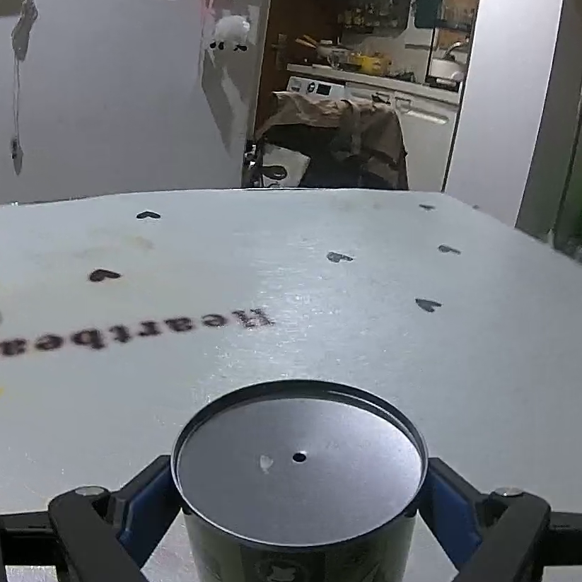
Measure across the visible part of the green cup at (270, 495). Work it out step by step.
Actual size: about 5.9 cm
Endpoints: (179, 495), (422, 495)
Apparent size = 422 - 179 = 243 px
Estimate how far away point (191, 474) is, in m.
0.129
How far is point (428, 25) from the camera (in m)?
2.503
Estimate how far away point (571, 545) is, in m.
0.087
